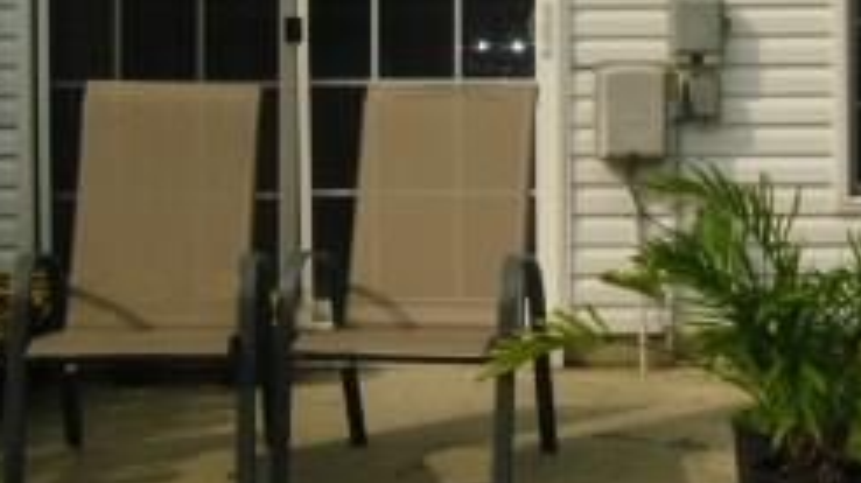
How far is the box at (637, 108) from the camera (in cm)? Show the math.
Edge pixels: (632, 63), (632, 165)
Actual size ≈ 34.5 cm
Size in the image = 165 − 63 = 102 px
Focal length ≈ 1740 px
Depth = focal length × actual size / size in the image = 1740 × 34.5 / 102 = 588.5 cm
